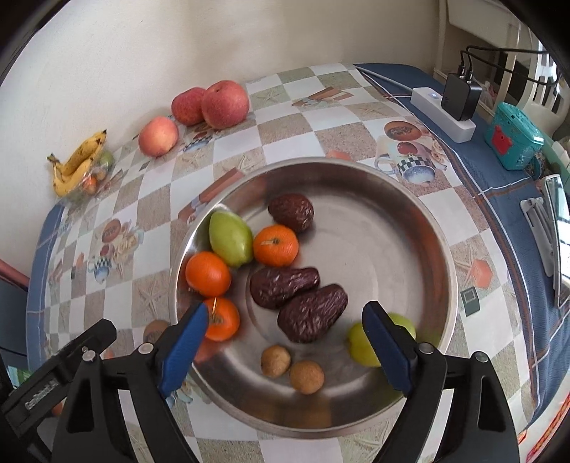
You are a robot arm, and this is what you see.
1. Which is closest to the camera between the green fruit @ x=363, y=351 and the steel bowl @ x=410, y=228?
green fruit
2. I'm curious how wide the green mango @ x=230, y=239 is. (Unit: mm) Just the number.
39
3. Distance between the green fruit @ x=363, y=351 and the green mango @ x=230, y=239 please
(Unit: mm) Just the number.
130
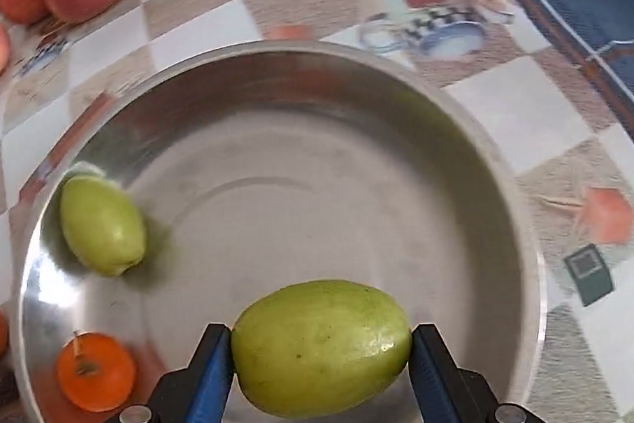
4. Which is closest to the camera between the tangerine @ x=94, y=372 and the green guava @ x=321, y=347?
green guava
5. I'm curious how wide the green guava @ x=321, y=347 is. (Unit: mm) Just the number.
48
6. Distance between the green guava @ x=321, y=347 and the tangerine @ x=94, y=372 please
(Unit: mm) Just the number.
112
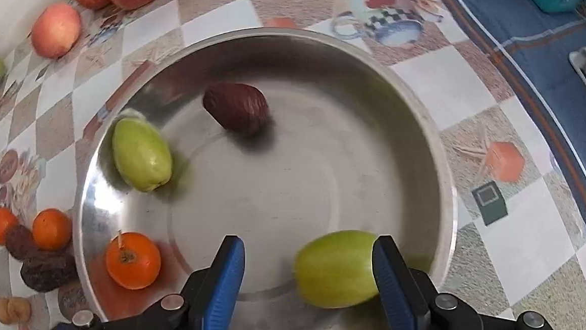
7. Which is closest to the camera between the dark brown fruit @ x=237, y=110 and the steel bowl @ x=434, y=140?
steel bowl
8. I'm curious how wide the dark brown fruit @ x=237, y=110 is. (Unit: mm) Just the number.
33
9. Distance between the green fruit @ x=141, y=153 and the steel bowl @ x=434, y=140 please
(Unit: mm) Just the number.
170
